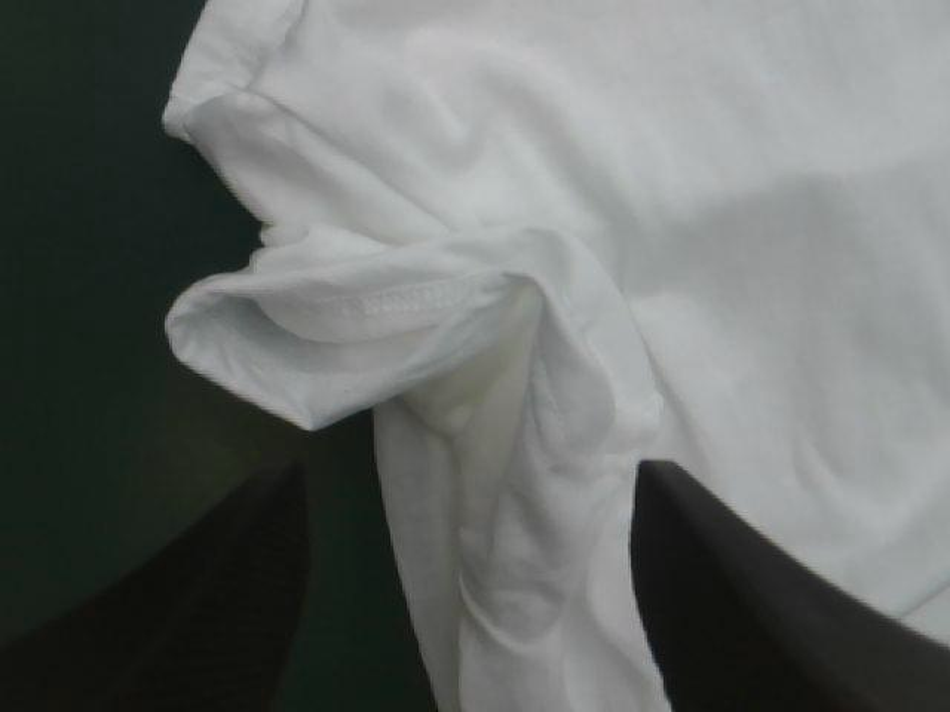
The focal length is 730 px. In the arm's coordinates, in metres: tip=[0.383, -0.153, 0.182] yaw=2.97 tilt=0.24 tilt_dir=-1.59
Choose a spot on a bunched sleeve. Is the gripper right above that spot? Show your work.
Bunched sleeve: at (343, 334)
Going straight down, the gripper lands at: (485, 393)
Offset right in the picture ~ -0.036 m
Offset up in the picture ~ 0.020 m
Picture right, in the arm's axes = (cos(yaw), sin(yaw)) = (cos(2.97), sin(2.97)) = (-0.985, 0.171)
Picture up, in the arm's axes = (-sin(yaw), cos(yaw)) = (-0.171, -0.985)
Move = offset right * picture right + offset up * picture up = -0.036 * (-0.985, 0.171) + 0.020 * (-0.171, -0.985) = (0.032, -0.026) m
New position = tip + move = (0.383, -0.153) + (0.032, -0.026) = (0.415, -0.179) m
Length of the move = sqrt(0.032**2 + (-0.026)**2) = 0.041 m
Lined up (within 0.02 m)? 0.041 >= 0.02, so no
